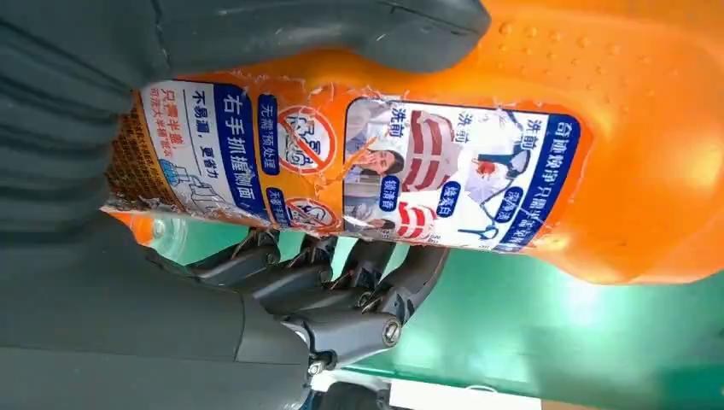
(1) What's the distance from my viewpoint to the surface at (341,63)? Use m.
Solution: Roughly 0.081 meters.
